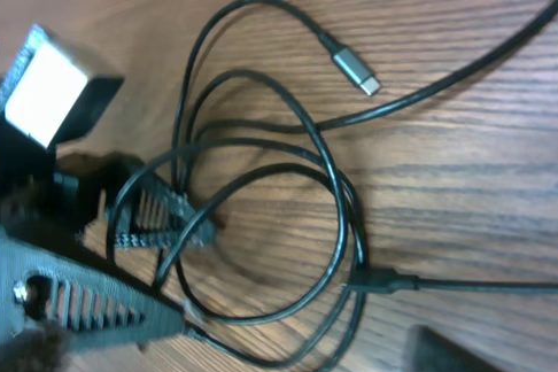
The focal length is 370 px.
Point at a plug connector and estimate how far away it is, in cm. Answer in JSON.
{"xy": [355, 69], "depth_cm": 18.9}
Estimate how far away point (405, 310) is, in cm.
17.9
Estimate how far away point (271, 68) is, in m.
0.233
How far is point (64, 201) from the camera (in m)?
0.198
